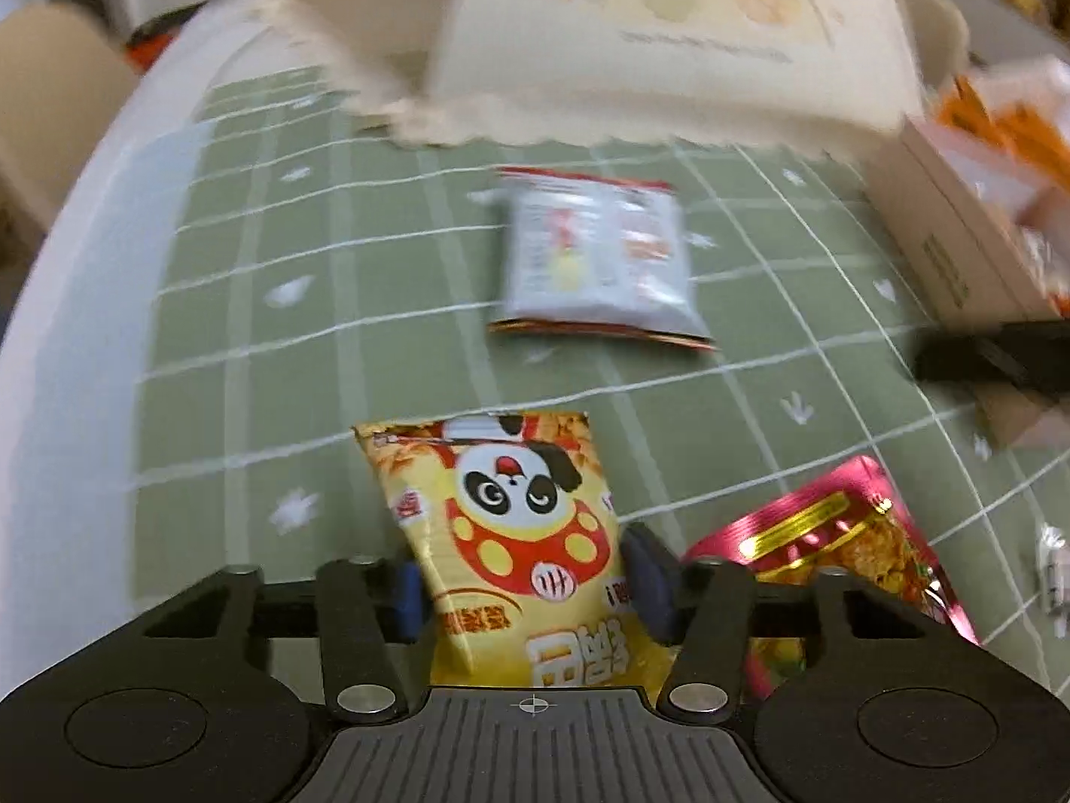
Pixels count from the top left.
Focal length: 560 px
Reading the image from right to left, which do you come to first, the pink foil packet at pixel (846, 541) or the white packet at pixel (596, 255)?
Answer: The pink foil packet
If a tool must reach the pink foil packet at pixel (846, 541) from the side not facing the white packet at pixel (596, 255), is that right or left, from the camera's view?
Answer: Right
